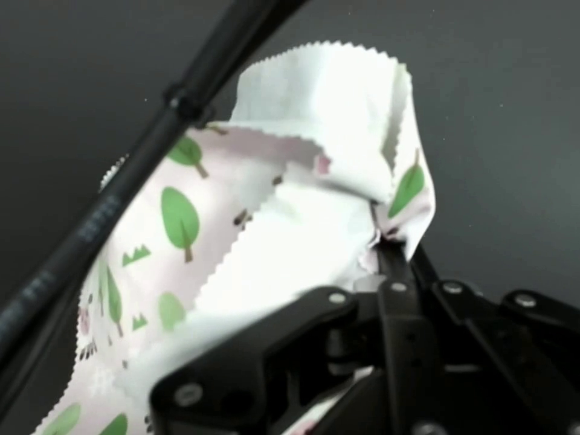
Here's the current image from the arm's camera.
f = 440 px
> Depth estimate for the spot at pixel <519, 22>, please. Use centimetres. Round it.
40
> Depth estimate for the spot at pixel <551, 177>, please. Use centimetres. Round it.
44
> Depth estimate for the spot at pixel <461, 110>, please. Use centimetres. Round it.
39
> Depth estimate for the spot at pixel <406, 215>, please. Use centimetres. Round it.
14
